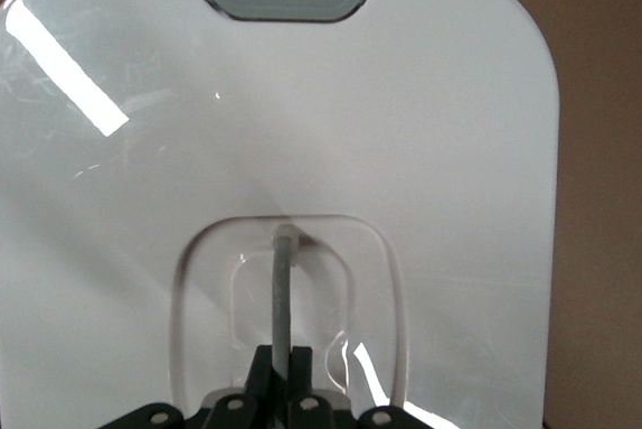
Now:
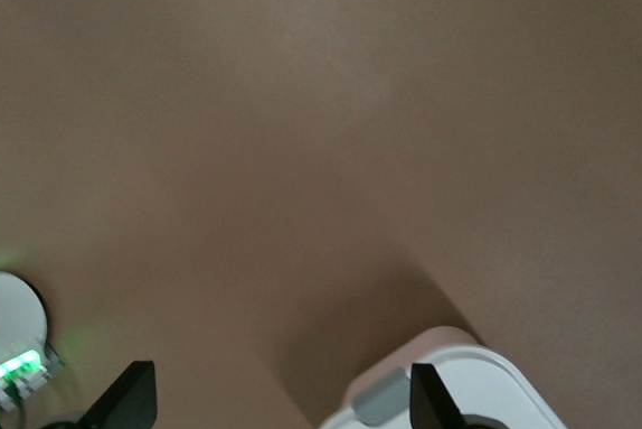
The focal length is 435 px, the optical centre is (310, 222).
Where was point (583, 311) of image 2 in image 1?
[625, 368]
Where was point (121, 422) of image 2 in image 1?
on the gripper
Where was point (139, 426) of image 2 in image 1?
on the gripper
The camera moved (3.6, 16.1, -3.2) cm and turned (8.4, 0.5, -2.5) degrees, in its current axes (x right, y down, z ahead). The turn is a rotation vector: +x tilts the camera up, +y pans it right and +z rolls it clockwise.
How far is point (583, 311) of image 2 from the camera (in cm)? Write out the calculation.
In image 1: (625, 368)
Lens distortion: small
Without the rotation = (625, 368) rotated by (-8.4, -0.5, 2.5) degrees = (631, 457)
Disparity in y = 457 - 311 = 146 px
Pixels from centre = 457 - 222 = 235 px
Depth = (focal length * move down - pixels from centre * move ahead) / disparity = (435 * 16.1 - 235 * (-3.2)) / 146 = (7003.5 - (-752)) / 146 = 7755.5 / 146 = 53.1 cm
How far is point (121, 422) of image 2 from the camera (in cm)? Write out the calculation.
In image 1: it moves with the camera, so can't triangulate
Depth by eye: about 12.5 cm
